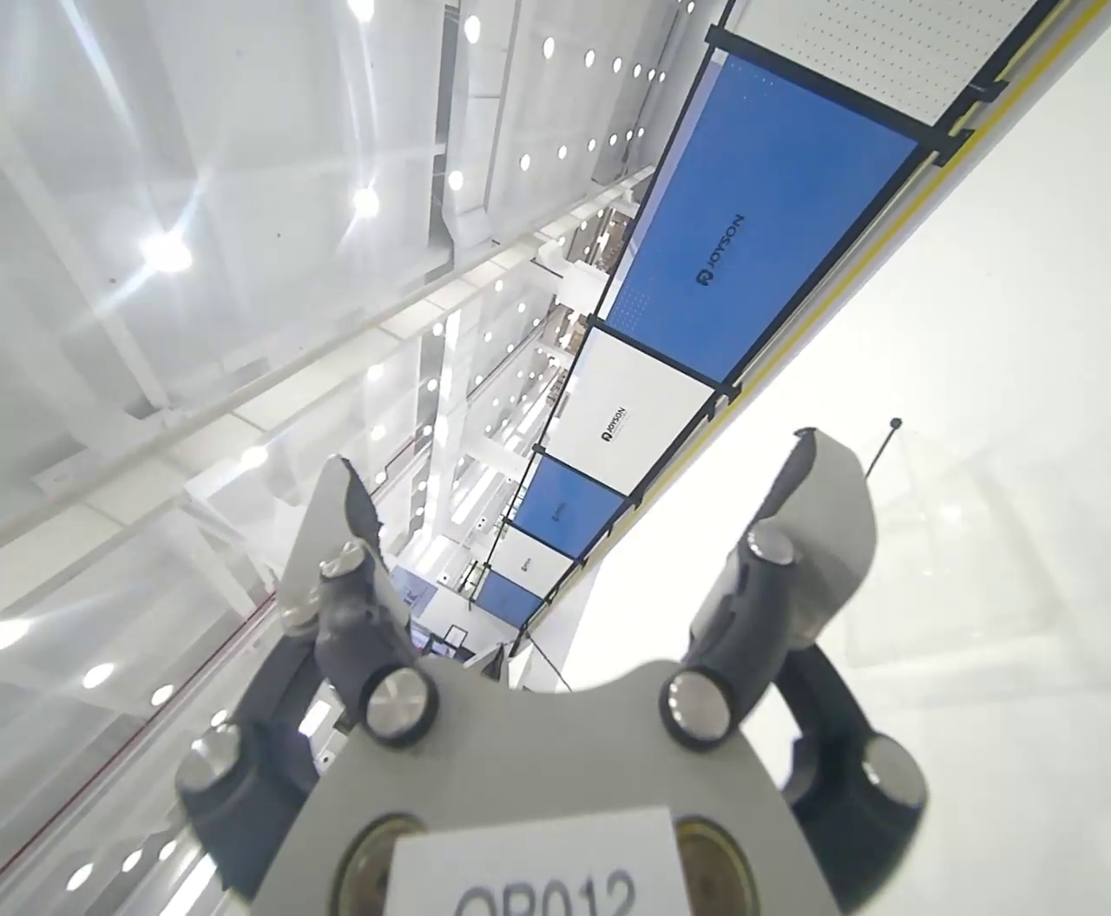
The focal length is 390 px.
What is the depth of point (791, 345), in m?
2.093
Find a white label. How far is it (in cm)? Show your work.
Location: (592, 863)
Edge pixels: (392, 861), (680, 861)
Size in the image = 680 - 392 = 288 px
True size ≈ 3.1 cm
Depth = focal length · true size / size in the image = 390 · 3.1 / 288 = 4.2 cm
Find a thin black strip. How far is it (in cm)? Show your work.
Location: (608, 329)
Edge pixels: (587, 318), (725, 391)
Size in the image = √((725 - 587)² + (391 - 318)²) = 156 px
True size ≈ 103.1 cm
Depth = focal length · true size / size in the image = 390 · 103.1 / 156 = 257.8 cm
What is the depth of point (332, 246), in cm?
357.5
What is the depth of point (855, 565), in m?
0.073
